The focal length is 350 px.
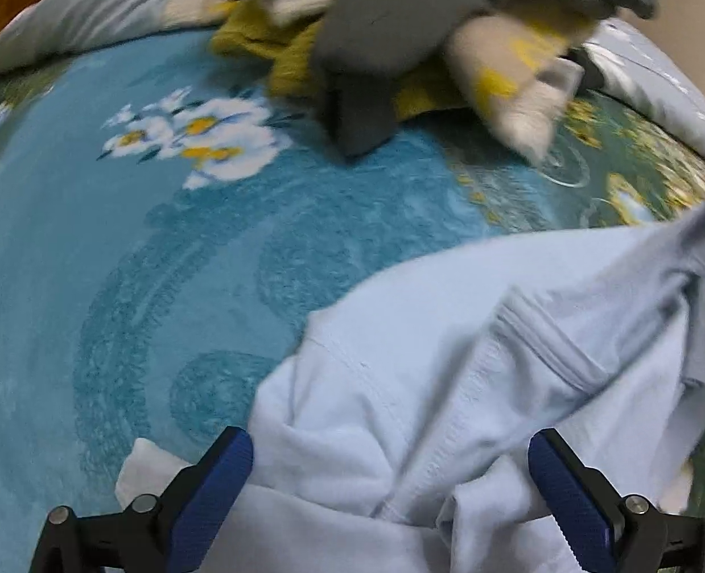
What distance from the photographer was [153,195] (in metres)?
0.19

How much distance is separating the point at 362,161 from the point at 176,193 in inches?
4.80

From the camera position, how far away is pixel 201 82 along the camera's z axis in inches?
9.81

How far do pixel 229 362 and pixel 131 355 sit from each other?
0.06m

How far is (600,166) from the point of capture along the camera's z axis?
28.2cm

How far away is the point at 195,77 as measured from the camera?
25.3 cm

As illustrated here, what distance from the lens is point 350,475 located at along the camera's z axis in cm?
11.4

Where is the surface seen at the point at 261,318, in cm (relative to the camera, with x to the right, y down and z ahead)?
(-4.5, 1.5, 16.9)

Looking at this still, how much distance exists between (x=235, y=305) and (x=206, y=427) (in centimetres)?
6.1

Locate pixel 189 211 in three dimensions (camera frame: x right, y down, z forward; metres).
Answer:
(-0.098, -0.047, 0.192)

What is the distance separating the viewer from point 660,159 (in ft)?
1.13

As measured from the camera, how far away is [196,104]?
9.28 inches

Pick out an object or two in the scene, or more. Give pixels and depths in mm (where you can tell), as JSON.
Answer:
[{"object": "teal floral bedspread", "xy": [98, 270], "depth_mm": 168}, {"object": "light blue garment", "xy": [440, 401]}]

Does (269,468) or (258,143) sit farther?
(258,143)

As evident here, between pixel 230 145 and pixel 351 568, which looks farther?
pixel 230 145

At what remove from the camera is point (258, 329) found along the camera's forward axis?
16.7 centimetres

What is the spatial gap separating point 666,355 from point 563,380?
0.06 meters

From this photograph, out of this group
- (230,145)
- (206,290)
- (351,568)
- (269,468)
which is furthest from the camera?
(230,145)
